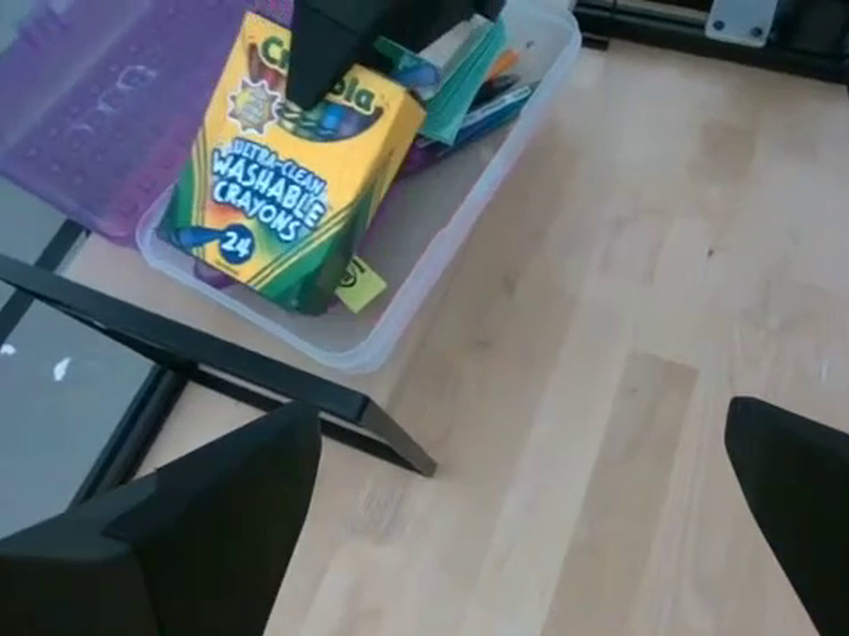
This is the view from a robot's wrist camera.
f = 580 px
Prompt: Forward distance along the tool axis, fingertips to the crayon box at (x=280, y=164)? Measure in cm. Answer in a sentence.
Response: The forward offset of the crayon box at (x=280, y=164) from the gripper's fingertips along the gripper's pointing direction is 14.6cm.

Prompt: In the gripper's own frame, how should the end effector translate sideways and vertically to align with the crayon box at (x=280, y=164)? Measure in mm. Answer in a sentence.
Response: The sideways and vertical offset from the gripper's axis to the crayon box at (x=280, y=164) is 90mm left and 37mm up.

